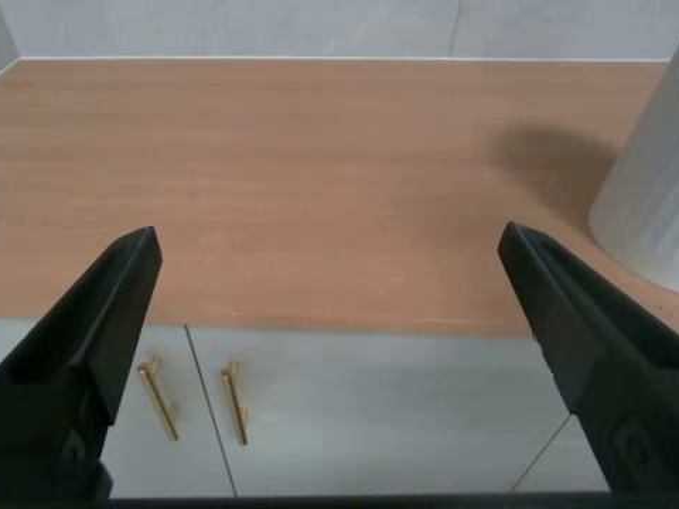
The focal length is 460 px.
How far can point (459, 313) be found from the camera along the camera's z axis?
1.301 feet

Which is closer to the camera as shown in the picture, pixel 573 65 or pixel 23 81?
pixel 23 81

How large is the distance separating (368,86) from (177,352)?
54.2 centimetres

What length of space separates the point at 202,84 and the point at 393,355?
0.57 meters

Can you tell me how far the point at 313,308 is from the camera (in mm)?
387

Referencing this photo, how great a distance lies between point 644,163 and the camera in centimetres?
40.8

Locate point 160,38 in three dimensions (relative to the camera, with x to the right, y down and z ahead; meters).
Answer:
(-0.323, -0.389, 0.803)

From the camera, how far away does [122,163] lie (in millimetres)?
549

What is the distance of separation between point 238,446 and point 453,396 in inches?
11.12

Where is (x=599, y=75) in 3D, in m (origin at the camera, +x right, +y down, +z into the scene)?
(0.444, -0.308, 0.833)

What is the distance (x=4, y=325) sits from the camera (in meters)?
0.37

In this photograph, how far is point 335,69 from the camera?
2.668 ft

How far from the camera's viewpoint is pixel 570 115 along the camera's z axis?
27.84 inches

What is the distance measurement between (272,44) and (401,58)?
235 millimetres

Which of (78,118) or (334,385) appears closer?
(334,385)

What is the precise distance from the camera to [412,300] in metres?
0.40

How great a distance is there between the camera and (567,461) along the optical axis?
624mm

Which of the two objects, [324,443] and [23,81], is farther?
[23,81]

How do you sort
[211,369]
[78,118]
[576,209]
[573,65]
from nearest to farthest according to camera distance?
[211,369] < [576,209] < [78,118] < [573,65]

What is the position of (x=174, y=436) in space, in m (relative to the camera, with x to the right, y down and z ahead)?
(-0.198, 0.218, 0.532)

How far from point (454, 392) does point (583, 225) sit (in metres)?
0.22

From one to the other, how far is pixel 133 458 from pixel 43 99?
56.2 cm

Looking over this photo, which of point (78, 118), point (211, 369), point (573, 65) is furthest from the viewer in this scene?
point (573, 65)
